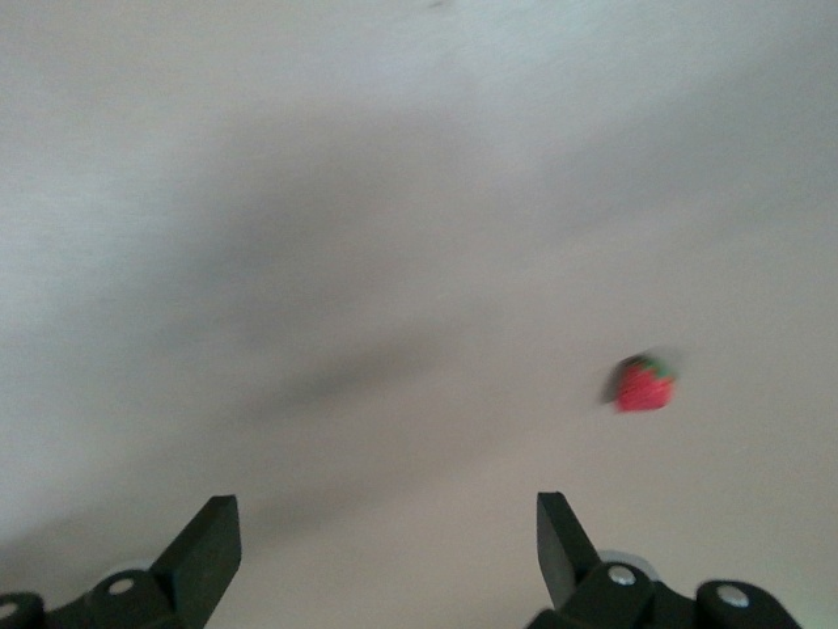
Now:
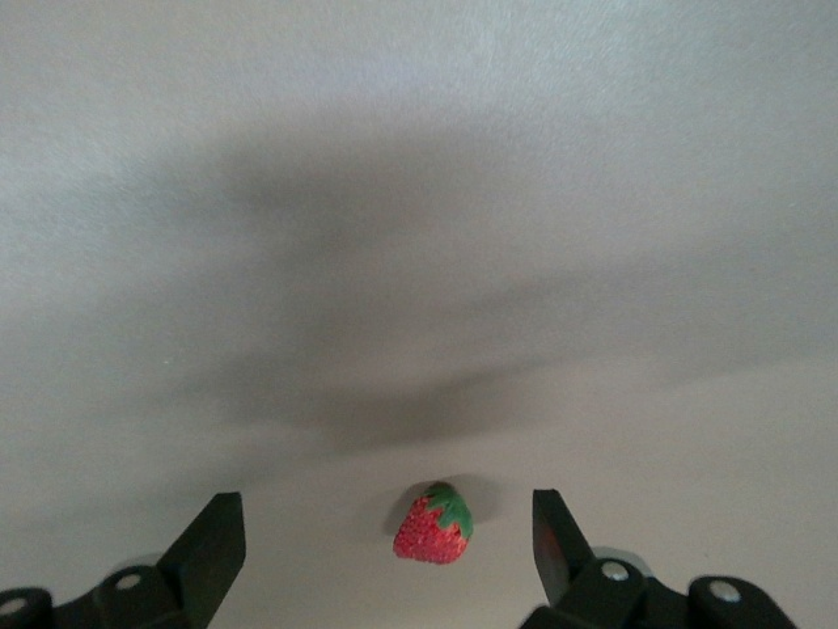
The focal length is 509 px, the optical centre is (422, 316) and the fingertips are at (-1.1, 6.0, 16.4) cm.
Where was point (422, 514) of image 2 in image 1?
[638, 375]
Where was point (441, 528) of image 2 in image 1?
[656, 381]
